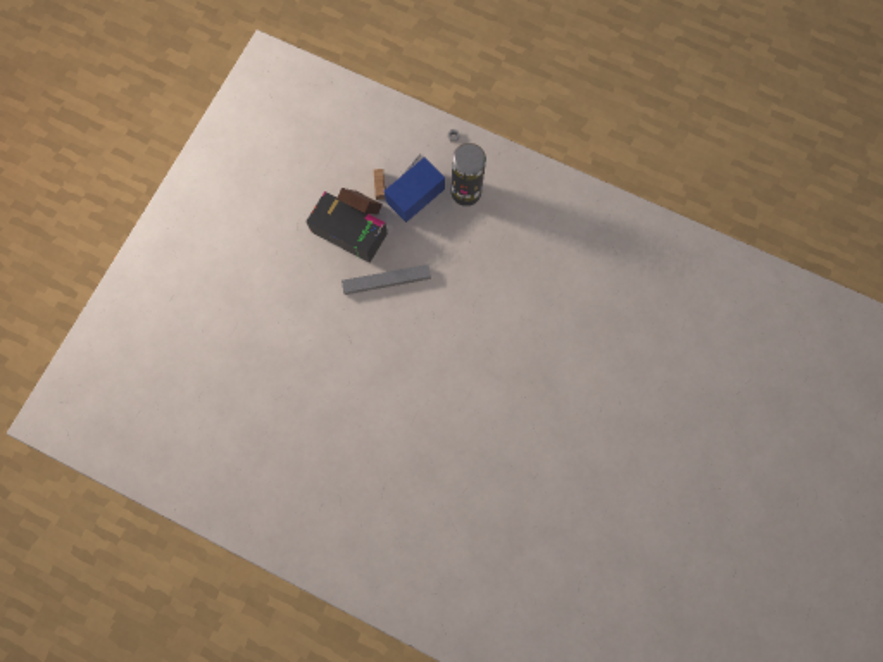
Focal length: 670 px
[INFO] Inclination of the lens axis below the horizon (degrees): 77
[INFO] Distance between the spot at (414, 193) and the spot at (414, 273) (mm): 133
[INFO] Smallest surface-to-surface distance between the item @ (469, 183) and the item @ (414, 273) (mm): 124
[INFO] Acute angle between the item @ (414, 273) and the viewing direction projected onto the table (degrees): 79
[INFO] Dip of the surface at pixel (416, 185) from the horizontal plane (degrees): 1
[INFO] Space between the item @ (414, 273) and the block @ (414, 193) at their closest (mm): 86
